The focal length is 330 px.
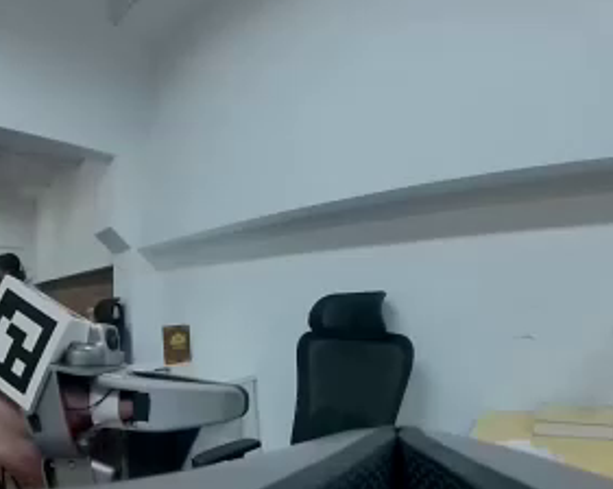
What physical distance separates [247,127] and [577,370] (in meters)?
1.699

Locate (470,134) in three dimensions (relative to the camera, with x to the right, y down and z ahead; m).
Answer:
(0.481, -0.351, 0.903)

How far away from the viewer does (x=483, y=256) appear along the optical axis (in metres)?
0.978

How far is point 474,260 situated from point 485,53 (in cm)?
70.3

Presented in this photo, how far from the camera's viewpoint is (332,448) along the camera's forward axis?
0.093m

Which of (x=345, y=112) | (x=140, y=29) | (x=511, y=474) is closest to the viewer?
(x=511, y=474)

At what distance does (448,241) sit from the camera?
1.065m

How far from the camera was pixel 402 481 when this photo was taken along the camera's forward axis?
0.293 ft

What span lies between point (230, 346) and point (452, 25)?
180.0 cm

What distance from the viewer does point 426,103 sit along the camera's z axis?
1015mm

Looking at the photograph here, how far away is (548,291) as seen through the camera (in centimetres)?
82.2

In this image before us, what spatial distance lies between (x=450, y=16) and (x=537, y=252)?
2.964 ft

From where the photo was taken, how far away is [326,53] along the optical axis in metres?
1.357

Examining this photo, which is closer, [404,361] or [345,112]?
[404,361]

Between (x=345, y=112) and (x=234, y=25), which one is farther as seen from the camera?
(x=234, y=25)

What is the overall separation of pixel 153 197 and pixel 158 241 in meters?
0.316

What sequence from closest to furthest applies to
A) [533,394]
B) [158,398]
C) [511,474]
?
[511,474]
[158,398]
[533,394]

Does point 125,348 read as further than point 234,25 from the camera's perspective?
Yes

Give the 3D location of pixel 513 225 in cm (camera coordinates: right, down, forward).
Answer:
(65.7, -7.1, 92.1)

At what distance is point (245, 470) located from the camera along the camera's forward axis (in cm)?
8.1

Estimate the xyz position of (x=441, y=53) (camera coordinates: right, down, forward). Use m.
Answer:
(0.428, -0.677, 1.001)

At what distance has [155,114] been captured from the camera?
241.7cm

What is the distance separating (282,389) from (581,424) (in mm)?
1262
